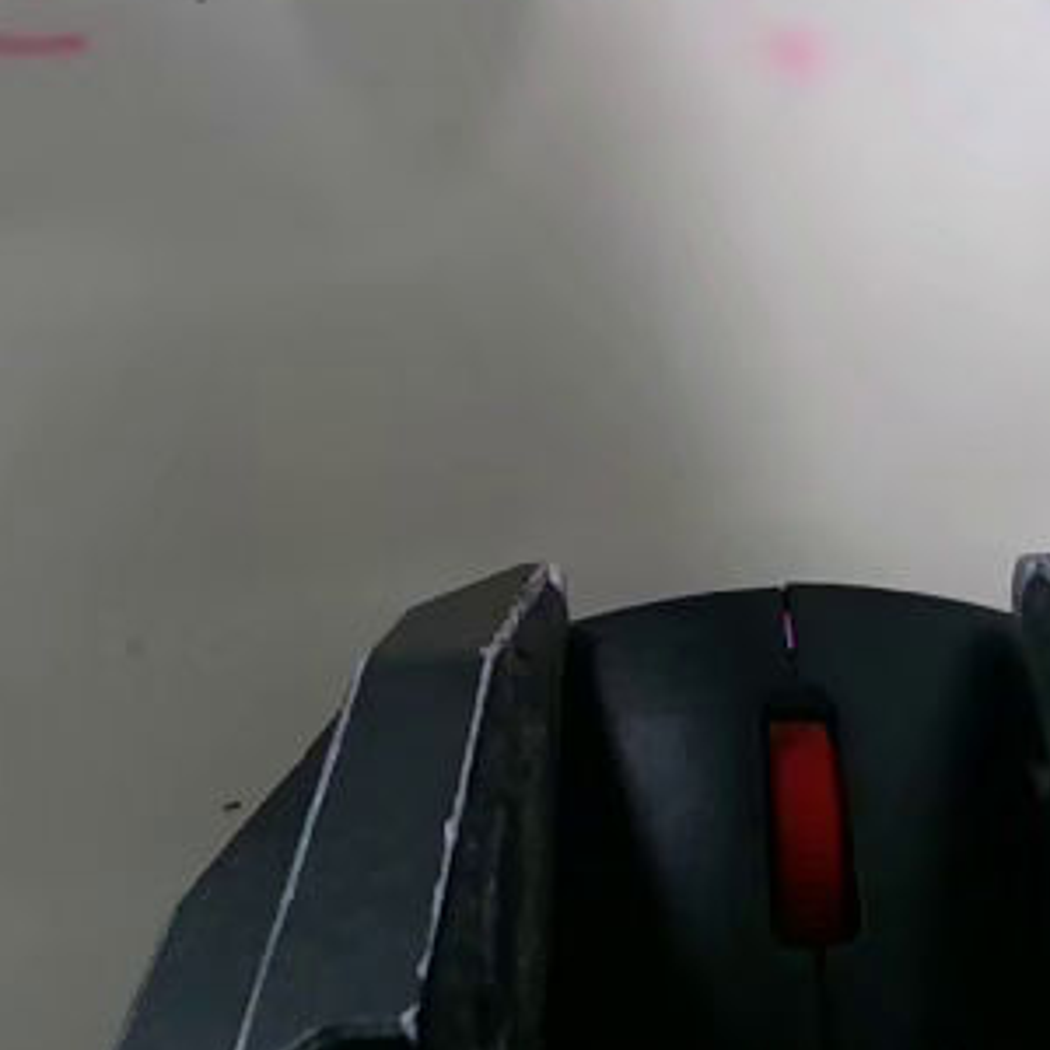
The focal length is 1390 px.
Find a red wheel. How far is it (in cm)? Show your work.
Position in the image: (806, 813)
Edge pixels: (806, 711), (816, 945)
Apparent size = sqrt((816 - 806)**2 + (945 - 711)**2) = 234 px
Real size ~ 1.6 cm
Depth = focal length * real size / apparent size = 1390 * 1.6 / 234 = 9.5 cm
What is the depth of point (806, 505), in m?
0.130
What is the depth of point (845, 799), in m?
0.093
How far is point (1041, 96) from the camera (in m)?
0.147
